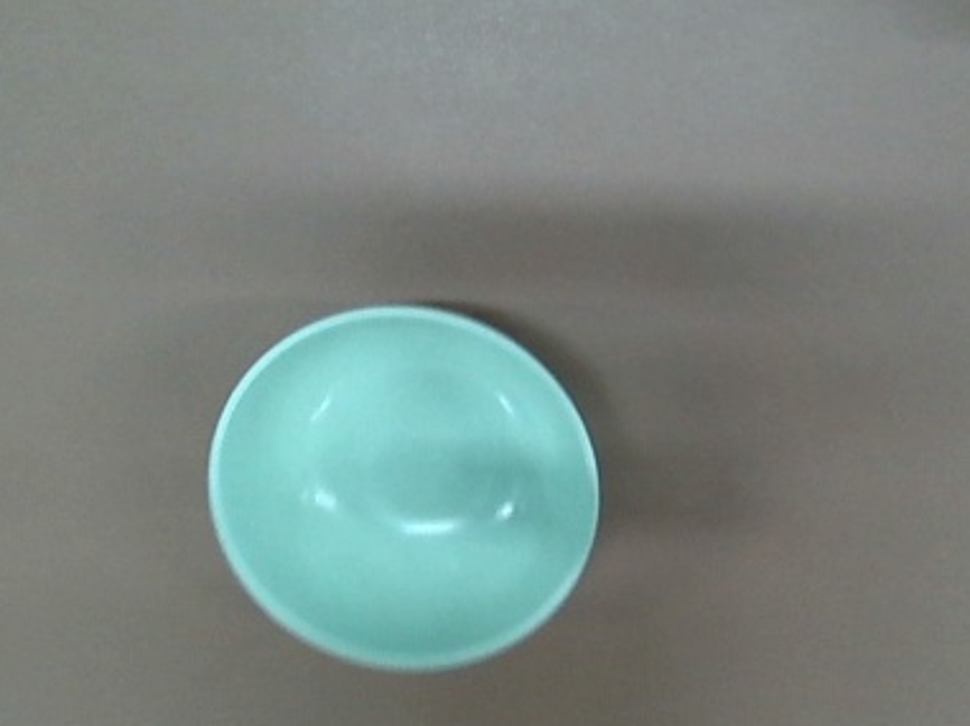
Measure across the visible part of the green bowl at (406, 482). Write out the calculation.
Physical span ≈ 13.7 cm
Edges: (210, 487), (597, 487)
Span in the image = 597 - 210 = 387 px
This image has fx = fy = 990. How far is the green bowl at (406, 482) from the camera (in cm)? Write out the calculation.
Depth = focal length · physical span / span in the image = 990 · 13.7 / 387 = 35.0 cm
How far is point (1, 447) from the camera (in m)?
0.39
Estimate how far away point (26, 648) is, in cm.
41.9
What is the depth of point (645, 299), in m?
0.37
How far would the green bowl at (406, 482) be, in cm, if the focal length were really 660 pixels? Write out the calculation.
Depth = focal length · physical span / span in the image = 660 · 13.7 / 387 = 23.4 cm
